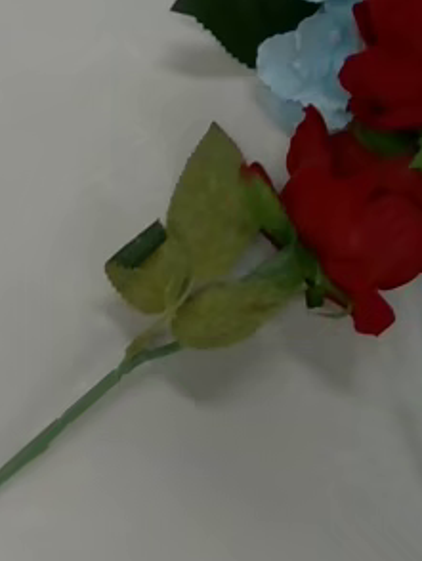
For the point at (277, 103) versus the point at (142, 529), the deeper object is the point at (277, 103).
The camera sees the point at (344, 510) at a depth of 32.3cm.
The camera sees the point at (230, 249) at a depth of 31.6cm.
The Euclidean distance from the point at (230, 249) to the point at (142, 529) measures 12.0cm.
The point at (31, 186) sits 32.2cm from the camera.
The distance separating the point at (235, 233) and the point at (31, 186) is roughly 9.1cm.
